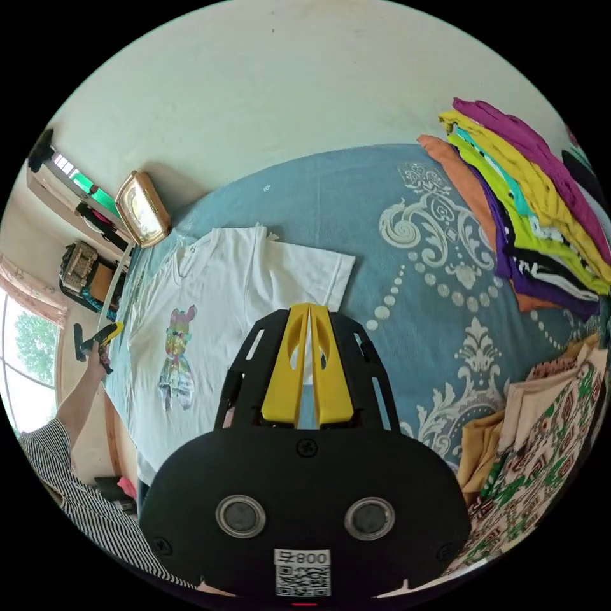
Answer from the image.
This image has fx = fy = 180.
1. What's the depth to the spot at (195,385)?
The spot at (195,385) sits 12.0 inches from the camera.
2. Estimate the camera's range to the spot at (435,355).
In this image, the depth of the spot at (435,355) is roughly 7.4 inches.
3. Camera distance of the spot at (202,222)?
In this image, the depth of the spot at (202,222) is roughly 19.9 inches.
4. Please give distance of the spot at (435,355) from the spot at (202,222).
A string stretched from the spot at (435,355) to the spot at (202,222) would measure 27.9 inches.
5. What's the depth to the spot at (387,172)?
The camera sees the spot at (387,172) at a depth of 11.9 inches.
